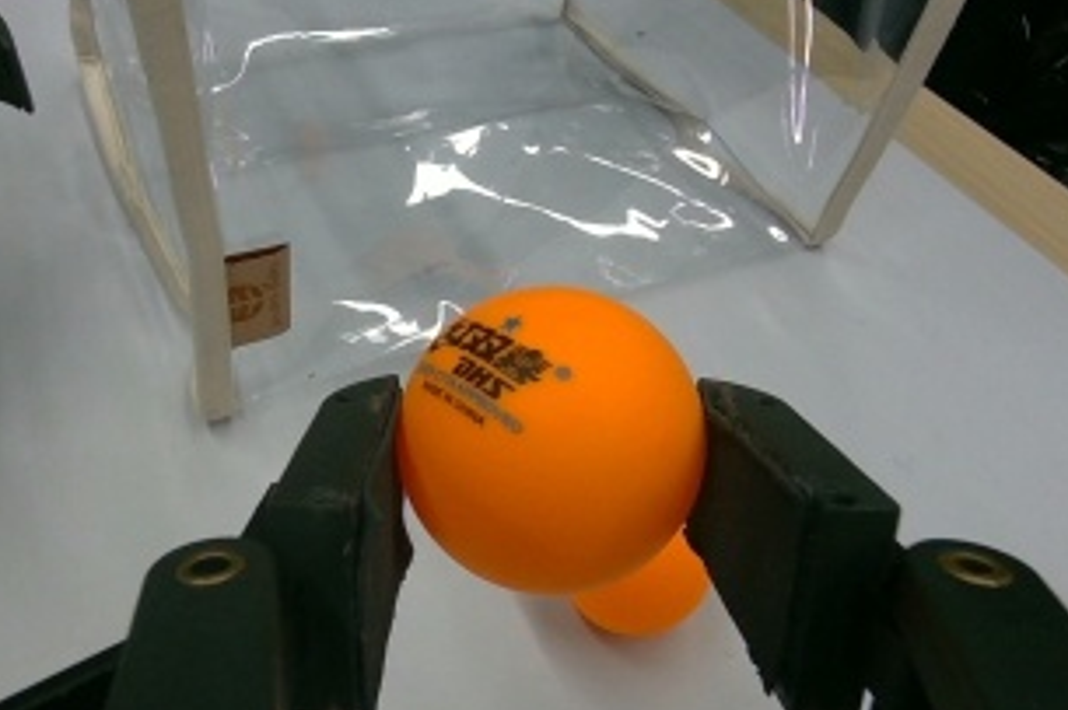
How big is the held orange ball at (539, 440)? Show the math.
Physical span ≈ 3.2 cm
Opposite edges: (400, 440), (705, 440)
Span in the image = 705 - 400 = 305 px
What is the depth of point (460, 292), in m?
0.274
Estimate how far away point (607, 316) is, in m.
0.077
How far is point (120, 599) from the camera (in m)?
0.195
